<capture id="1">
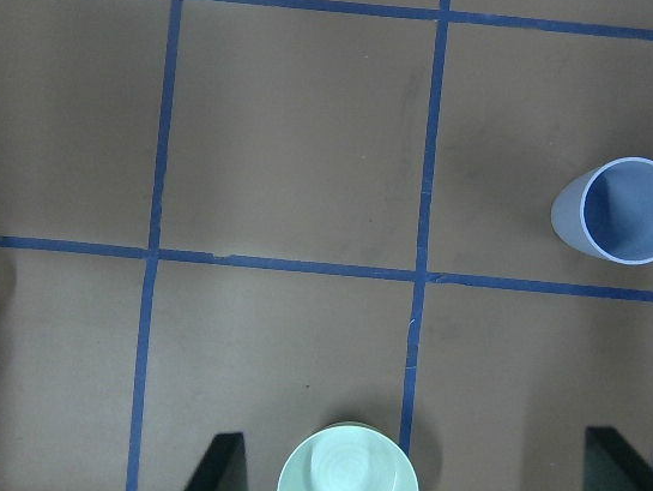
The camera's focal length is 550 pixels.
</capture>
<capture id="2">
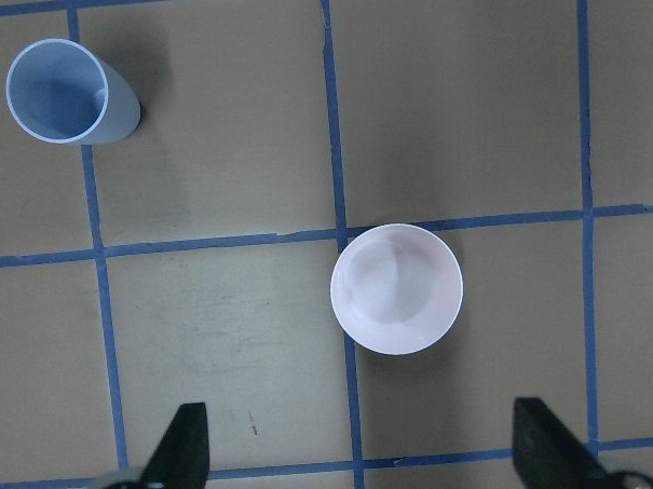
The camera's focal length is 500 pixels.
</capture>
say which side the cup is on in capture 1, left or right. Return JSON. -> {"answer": "right"}
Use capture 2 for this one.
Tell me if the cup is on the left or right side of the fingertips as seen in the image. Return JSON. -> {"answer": "left"}
